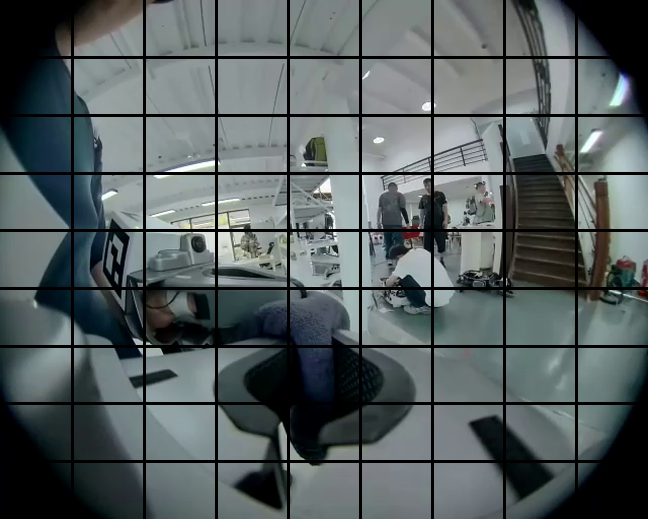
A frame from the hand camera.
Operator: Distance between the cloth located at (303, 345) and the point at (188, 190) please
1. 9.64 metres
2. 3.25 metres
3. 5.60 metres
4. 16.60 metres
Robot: 3
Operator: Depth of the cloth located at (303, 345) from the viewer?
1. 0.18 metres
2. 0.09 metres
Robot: 2
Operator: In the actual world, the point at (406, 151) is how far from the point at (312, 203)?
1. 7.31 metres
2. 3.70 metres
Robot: 1
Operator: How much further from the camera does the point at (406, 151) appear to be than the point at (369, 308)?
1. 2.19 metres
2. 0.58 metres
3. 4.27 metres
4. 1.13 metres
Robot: 3
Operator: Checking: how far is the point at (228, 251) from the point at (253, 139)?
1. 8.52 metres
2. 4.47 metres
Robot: 2
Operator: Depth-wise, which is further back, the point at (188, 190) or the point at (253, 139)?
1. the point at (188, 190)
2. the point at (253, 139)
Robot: 1
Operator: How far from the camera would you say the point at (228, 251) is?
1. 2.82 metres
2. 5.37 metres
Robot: 2
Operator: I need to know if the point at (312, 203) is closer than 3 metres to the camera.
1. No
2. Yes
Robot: 2
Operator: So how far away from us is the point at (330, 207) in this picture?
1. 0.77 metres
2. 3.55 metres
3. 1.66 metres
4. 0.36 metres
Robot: 3
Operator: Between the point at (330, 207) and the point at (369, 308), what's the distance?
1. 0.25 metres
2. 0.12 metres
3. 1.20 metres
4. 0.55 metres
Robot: 3
